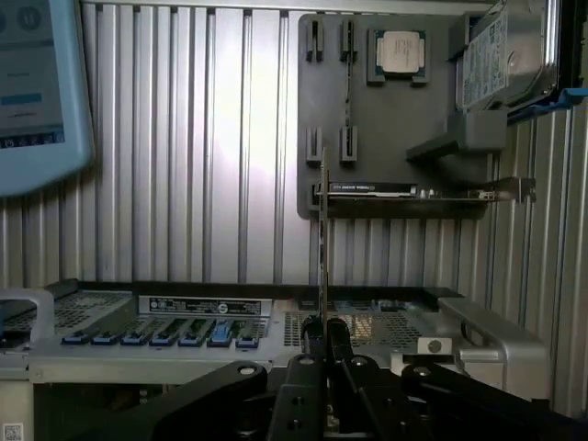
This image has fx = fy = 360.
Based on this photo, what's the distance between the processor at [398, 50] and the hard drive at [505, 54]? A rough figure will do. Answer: 4 inches
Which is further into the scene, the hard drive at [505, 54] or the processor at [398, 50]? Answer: the processor
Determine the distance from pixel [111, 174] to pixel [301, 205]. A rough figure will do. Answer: 8 inches
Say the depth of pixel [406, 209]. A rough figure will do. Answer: 15 inches
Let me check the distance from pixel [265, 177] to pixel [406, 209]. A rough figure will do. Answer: 6 inches
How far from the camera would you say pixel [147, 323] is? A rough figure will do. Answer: 14 inches
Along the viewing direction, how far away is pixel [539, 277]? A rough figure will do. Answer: 16 inches
